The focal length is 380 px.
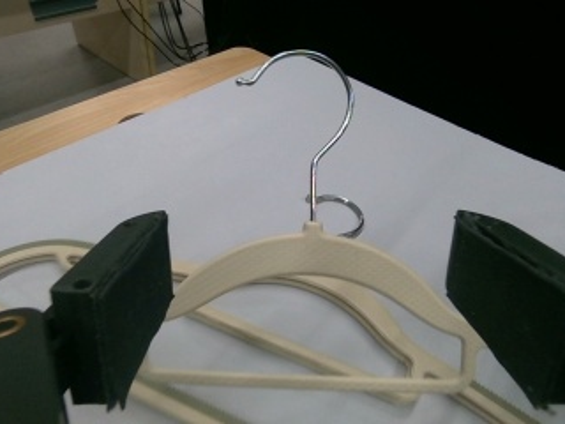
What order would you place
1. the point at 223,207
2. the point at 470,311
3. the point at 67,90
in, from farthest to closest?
the point at 67,90, the point at 223,207, the point at 470,311

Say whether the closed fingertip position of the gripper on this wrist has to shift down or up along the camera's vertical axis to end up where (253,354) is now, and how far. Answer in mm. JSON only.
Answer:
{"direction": "down", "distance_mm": 79}

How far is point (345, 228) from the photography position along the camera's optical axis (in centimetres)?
31.4

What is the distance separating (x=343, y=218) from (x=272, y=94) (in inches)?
8.10

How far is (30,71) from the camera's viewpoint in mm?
1593

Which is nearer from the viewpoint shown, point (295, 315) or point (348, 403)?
point (348, 403)

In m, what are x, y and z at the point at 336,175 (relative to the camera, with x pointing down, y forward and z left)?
(-0.034, 0.362, -0.050)

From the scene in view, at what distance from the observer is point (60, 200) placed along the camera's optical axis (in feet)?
0.991

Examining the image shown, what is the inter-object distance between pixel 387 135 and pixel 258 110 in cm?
14.4

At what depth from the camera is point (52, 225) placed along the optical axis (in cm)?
28.4

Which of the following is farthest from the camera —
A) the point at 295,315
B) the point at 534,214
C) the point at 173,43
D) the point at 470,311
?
the point at 173,43

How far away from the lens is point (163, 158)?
35.3 cm

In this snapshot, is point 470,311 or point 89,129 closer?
point 470,311

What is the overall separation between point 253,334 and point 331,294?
0.201 ft

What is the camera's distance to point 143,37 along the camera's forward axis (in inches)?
57.45

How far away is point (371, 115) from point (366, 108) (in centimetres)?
1.7

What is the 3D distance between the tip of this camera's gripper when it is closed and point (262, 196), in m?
0.219

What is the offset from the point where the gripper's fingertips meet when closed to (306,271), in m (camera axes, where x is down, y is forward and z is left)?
(0.017, 0.048, -0.004)

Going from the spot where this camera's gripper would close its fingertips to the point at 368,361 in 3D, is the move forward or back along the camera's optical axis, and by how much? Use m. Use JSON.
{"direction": "forward", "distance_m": 0.123}

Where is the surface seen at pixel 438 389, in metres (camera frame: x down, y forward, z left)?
(0.100, 0.217, -0.088)

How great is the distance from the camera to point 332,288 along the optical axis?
0.262 meters

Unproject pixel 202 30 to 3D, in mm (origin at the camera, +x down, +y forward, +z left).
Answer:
(-830, 1738, 369)

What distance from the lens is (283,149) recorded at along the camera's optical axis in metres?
0.381

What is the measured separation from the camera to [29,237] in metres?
0.273

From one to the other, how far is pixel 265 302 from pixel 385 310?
0.080 meters

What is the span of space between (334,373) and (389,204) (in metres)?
0.166

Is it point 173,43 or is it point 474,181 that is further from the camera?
point 173,43
